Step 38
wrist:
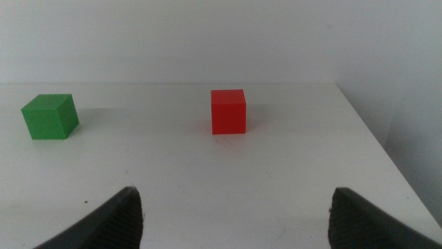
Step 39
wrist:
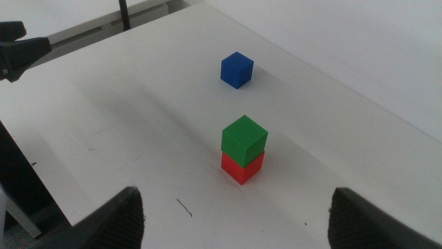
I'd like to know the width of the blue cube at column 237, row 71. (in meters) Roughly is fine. About 0.08 m, judging by the image.
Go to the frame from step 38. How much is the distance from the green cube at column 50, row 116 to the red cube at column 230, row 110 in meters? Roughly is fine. That's roughly 0.25 m.
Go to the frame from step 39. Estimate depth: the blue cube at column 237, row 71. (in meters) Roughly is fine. The blue cube at column 237, row 71 sits about 0.65 m away.
